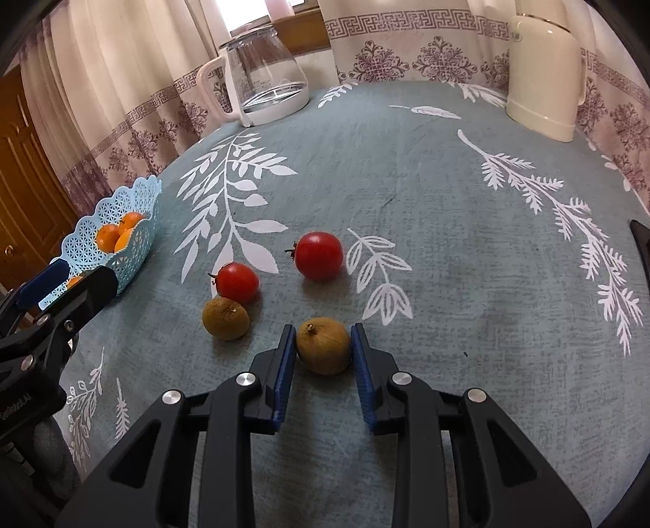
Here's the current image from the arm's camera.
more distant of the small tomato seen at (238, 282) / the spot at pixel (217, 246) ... spot at pixel (217, 246)
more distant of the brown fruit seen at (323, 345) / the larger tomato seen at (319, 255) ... larger tomato
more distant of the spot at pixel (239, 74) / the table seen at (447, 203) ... spot at pixel (239, 74)
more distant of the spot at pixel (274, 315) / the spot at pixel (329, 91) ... spot at pixel (329, 91)
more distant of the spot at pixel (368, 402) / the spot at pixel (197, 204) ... spot at pixel (197, 204)
